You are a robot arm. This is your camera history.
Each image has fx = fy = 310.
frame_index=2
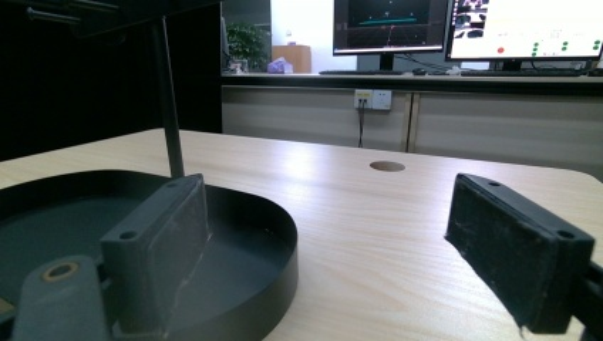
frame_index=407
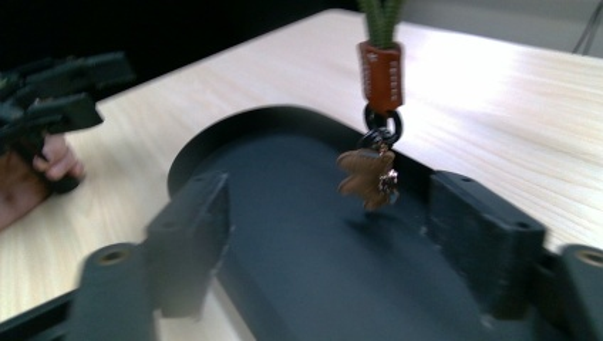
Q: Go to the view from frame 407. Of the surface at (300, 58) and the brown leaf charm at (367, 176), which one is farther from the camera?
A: The surface at (300, 58)
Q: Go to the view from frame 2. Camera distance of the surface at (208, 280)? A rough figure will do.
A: 203 mm
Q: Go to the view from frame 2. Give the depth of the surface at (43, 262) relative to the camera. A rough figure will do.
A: 223 mm
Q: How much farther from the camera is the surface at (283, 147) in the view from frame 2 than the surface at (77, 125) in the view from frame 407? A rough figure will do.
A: 344 mm
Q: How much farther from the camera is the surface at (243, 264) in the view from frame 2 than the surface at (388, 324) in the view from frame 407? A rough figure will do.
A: 45 mm
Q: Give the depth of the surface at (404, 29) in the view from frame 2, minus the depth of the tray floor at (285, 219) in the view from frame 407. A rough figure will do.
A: 1359 mm
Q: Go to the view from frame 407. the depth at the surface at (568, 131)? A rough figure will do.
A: 272 mm
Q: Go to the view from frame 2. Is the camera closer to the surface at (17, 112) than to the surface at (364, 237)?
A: No
